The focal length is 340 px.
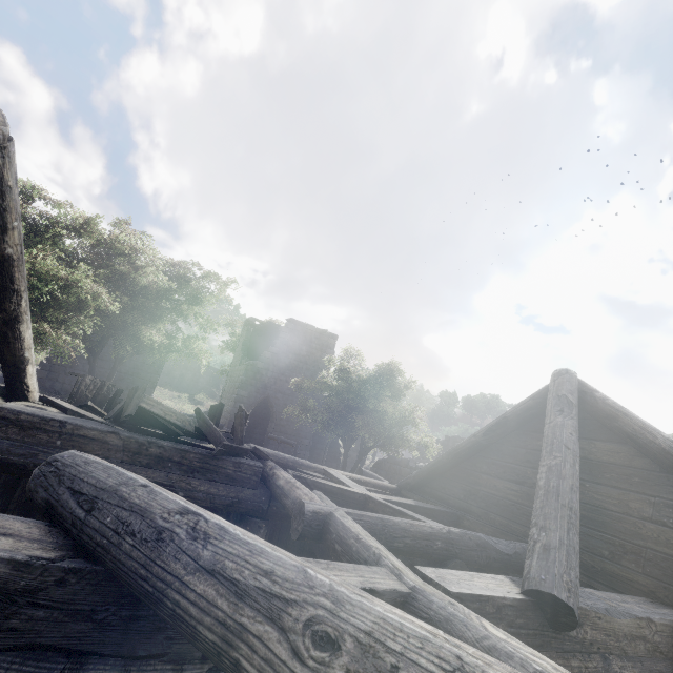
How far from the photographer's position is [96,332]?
13539 mm

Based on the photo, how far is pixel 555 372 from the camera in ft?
21.4

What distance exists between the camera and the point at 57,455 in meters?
2.36

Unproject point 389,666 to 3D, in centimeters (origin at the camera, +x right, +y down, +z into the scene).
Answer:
(16, 98, 100)

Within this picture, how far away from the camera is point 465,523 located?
7.34 metres

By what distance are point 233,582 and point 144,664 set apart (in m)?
1.03

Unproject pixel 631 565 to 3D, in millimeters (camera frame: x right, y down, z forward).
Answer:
(4260, 3303, 4859)

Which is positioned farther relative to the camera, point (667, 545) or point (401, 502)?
point (401, 502)

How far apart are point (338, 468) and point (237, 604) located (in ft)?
96.7

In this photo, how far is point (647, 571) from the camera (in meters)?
4.69

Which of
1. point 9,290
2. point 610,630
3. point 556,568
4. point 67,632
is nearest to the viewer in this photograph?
point 67,632

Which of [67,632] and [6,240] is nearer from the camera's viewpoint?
[67,632]

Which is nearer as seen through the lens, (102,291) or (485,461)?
(485,461)

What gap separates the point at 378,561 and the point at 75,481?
243 cm

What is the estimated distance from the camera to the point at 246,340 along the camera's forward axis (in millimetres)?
26156

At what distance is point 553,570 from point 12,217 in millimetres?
6921

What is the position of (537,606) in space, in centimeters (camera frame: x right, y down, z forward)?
(181, 243, 303)

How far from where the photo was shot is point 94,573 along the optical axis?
1.72 m

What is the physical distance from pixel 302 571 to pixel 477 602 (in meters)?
2.32

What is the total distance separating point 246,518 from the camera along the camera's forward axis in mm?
5883

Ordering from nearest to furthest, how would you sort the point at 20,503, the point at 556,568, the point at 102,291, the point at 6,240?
the point at 556,568 → the point at 6,240 → the point at 20,503 → the point at 102,291

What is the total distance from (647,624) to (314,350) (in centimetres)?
2176

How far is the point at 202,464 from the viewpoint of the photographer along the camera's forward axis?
18.4 ft
